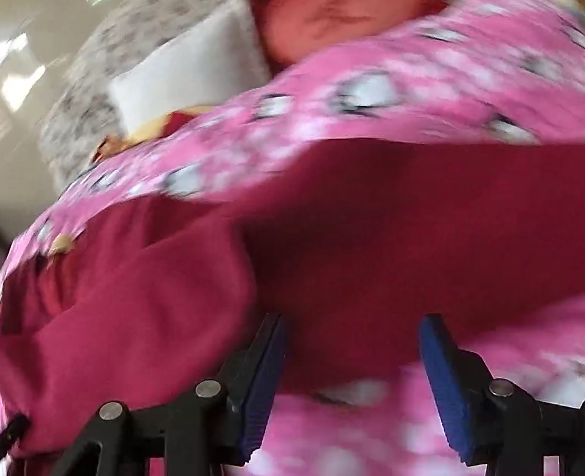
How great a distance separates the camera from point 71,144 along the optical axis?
0.848 m

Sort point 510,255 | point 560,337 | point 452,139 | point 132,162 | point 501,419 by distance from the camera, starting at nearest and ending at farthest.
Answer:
point 501,419, point 560,337, point 510,255, point 452,139, point 132,162

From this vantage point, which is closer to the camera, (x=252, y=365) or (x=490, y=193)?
(x=252, y=365)

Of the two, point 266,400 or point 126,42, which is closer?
point 266,400

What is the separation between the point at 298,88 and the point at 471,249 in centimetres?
23.4

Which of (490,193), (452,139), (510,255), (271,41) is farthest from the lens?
(271,41)

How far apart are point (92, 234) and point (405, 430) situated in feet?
0.976

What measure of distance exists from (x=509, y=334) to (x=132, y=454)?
0.484 feet

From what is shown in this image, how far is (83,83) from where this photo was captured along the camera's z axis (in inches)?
31.16

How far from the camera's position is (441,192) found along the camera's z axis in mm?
167

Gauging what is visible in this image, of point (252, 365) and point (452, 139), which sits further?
point (452, 139)

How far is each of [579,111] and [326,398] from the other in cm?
29.5

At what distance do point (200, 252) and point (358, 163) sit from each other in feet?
0.319

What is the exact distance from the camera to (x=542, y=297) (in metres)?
0.122

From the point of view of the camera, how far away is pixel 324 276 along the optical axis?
15.9 cm

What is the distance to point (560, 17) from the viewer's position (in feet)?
0.803

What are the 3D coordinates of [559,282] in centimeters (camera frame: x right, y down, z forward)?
(12.1, 2.1, 12.1)

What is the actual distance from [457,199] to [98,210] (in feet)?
1.366

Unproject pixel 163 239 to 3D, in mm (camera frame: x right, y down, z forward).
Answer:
(-87, 1, 217)

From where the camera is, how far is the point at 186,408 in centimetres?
7.1

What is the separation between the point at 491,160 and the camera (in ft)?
0.559

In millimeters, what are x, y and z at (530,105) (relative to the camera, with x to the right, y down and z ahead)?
(185, -108, 208)

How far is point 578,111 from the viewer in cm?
19.8
